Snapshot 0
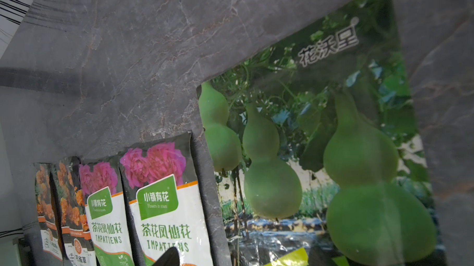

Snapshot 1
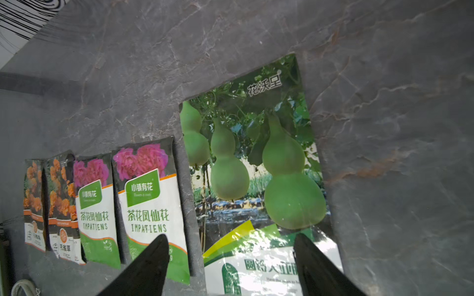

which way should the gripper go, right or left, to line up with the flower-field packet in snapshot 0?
left
